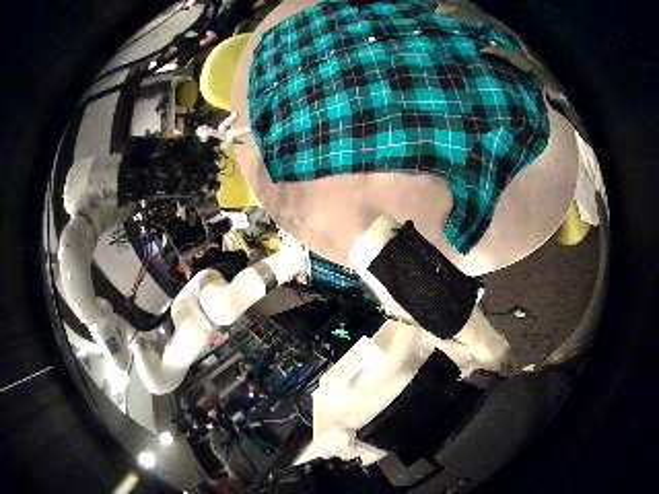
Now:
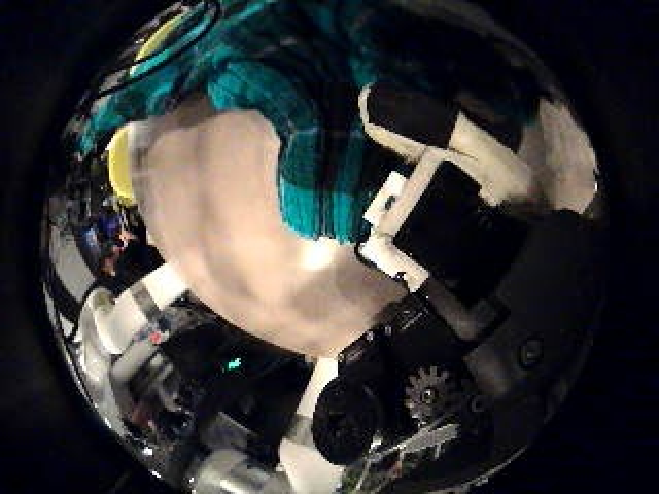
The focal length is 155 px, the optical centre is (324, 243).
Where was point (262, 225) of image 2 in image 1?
[429, 190]
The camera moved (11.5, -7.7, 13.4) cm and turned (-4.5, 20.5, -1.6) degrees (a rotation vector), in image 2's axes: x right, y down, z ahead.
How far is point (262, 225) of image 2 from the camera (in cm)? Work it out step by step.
Match in image 1: (429, 190)
Lens distortion: too large to triangulate
Estimated depth ~ 9.0 cm
